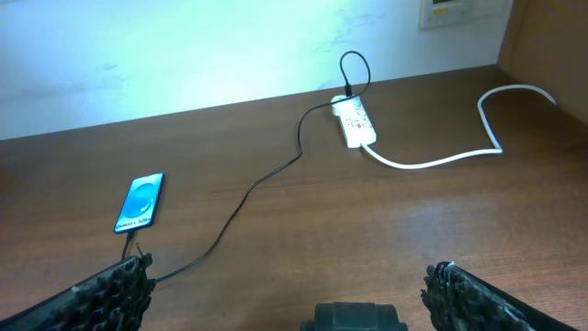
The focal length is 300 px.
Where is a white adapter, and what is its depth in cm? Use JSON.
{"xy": [347, 109], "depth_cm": 72.8}
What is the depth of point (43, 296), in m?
0.490
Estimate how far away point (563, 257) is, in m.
0.410
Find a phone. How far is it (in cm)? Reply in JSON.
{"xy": [140, 206], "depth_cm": 61.5}
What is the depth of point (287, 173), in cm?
63.6
